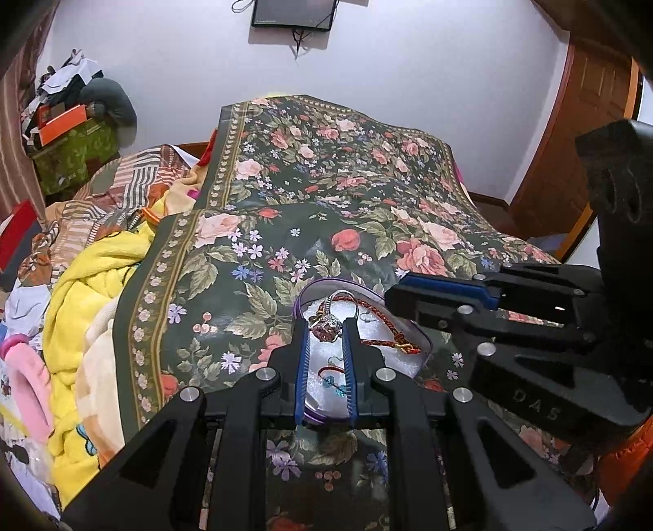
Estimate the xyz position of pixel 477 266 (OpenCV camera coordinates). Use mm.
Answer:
(168, 4, 246)

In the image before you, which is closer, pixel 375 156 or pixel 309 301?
pixel 309 301

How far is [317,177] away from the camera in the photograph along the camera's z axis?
0.50 meters

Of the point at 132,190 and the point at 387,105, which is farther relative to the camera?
the point at 387,105

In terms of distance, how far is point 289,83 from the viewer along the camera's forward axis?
1.10m

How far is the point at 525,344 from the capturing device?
7.1cm

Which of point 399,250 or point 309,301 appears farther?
point 399,250

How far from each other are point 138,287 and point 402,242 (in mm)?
262

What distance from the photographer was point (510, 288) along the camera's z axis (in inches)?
4.31

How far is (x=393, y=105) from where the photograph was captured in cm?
126.5

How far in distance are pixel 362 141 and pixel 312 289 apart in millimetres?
588

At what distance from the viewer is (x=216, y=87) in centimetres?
101.6

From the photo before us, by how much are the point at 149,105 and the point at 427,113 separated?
1706 millimetres

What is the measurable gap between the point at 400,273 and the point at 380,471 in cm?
16.5

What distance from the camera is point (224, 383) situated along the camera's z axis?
5.58 inches

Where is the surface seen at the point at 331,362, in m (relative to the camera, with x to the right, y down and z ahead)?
(0.003, 0.063, 0.151)

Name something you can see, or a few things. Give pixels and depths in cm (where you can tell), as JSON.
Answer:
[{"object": "sparkly ring", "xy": [326, 325]}, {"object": "red-and-gold braided cord", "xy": [383, 333]}, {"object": "flowered bedspread", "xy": [326, 175], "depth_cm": 50.0}, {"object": "dark screen", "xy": [294, 12]}, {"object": "yellow blanket", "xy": [87, 294]}]

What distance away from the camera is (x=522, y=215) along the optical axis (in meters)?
1.69
